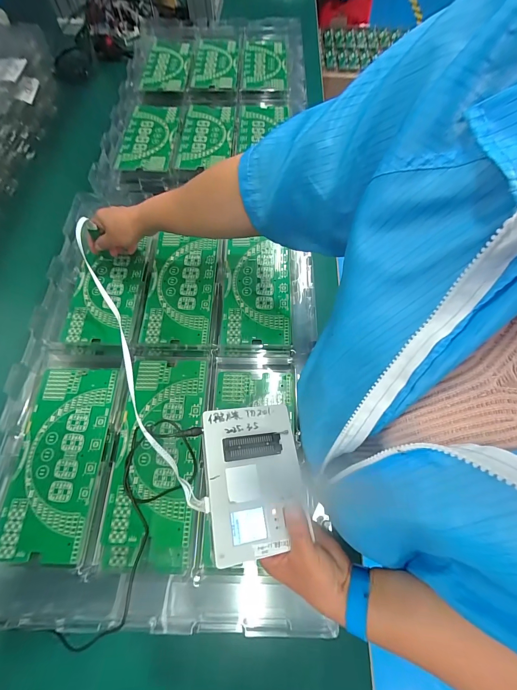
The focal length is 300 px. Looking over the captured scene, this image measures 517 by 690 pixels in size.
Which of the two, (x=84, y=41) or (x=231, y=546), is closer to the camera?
(x=231, y=546)

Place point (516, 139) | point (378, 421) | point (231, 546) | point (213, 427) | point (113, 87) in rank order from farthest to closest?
1. point (113, 87)
2. point (213, 427)
3. point (231, 546)
4. point (378, 421)
5. point (516, 139)

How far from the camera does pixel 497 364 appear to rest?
0.585ft

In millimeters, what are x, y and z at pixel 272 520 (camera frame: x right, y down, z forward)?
(15, 185, 319)

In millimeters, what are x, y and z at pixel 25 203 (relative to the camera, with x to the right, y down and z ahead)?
(-582, -354, 755)

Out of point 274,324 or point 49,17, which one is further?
point 49,17

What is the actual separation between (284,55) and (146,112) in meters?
0.408

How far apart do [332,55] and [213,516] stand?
200.1 centimetres

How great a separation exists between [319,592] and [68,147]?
1.152 m

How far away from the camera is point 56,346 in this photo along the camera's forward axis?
1.555 ft

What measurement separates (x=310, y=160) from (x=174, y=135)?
546 mm

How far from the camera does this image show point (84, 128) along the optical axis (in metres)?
0.882

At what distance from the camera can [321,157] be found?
252mm

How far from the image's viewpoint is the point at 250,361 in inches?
18.86

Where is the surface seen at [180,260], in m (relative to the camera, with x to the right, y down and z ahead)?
(-0.139, -0.150, 0.537)

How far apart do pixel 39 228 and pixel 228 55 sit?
650 mm

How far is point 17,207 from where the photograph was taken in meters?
0.732

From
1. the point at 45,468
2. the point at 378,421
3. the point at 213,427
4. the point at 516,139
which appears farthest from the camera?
the point at 45,468

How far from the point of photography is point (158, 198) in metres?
0.402

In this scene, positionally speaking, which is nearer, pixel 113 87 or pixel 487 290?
pixel 487 290

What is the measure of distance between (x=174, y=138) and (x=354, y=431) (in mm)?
709

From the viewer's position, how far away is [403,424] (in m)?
0.212

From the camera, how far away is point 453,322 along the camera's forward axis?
0.611ft
